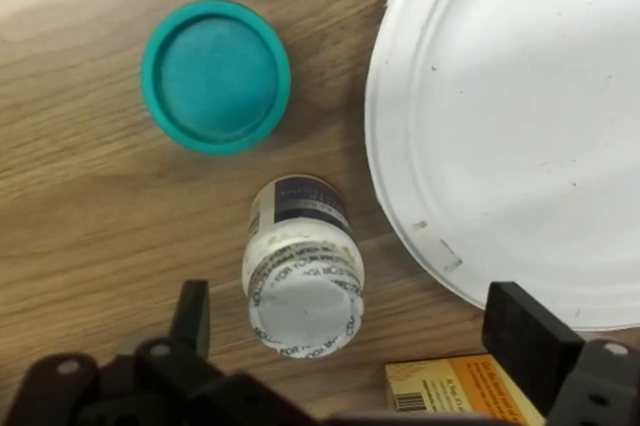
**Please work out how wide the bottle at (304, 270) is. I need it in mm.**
Something like 43 mm.

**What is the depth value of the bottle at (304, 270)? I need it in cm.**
The bottle at (304, 270) sits about 16.9 cm away.

